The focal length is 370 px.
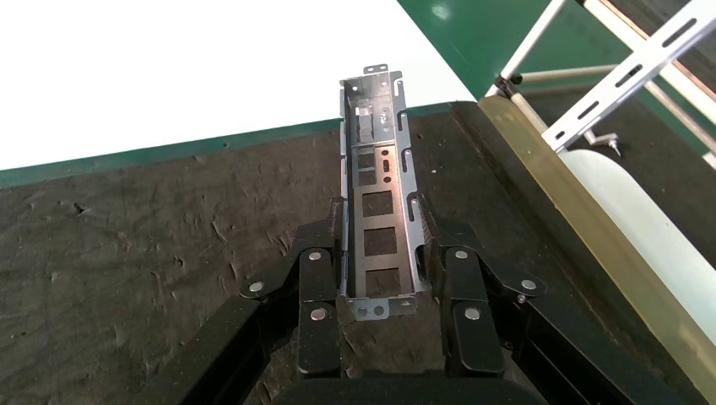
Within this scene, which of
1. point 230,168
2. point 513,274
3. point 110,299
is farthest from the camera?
point 230,168

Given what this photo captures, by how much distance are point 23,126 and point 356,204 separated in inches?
8.64

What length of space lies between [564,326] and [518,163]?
0.745 ft

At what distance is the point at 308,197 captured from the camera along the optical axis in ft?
0.74

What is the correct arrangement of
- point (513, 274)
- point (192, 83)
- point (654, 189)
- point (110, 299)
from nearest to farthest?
1. point (513, 274)
2. point (110, 299)
3. point (192, 83)
4. point (654, 189)

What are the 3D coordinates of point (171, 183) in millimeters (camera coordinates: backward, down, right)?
(-203, -13, -104)

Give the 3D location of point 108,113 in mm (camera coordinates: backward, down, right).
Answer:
(-252, -65, -174)

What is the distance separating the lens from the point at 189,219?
0.640 ft

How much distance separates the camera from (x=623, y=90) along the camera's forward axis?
39.8 centimetres

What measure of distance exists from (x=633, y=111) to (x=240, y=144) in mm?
1500

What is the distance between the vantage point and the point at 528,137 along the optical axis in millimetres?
314

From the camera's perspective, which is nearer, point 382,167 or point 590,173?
point 382,167

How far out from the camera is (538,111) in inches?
37.19

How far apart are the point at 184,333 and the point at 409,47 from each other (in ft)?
1.39

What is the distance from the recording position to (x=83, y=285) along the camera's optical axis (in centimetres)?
16.4

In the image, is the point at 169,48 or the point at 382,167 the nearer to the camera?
the point at 382,167

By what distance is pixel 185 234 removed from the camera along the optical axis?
0.624 ft

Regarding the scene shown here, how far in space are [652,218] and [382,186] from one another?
0.35m

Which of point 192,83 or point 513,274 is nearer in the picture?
point 513,274

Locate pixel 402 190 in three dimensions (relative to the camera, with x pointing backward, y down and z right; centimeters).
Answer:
(-17.1, -0.8, 2.0)

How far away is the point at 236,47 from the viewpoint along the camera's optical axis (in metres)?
0.34

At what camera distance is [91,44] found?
0.28 m

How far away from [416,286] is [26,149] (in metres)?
0.25
